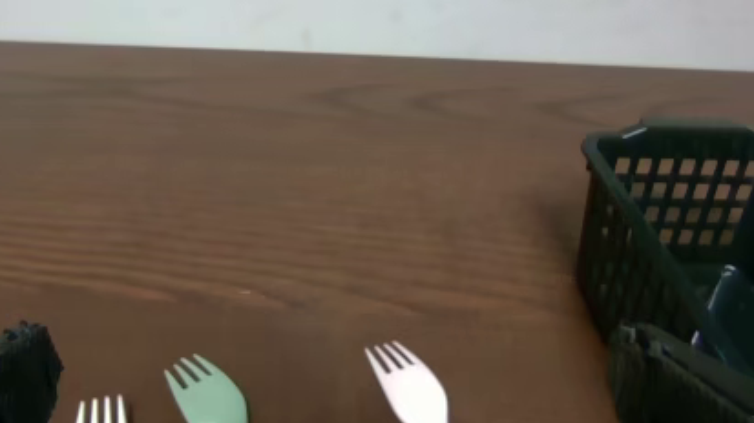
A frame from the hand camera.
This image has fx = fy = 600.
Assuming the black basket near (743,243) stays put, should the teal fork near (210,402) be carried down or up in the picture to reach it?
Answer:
Up.
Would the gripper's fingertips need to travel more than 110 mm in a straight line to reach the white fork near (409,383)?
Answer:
Yes.
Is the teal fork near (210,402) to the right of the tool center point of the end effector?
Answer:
No.
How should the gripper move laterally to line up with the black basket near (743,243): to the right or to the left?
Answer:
Right.
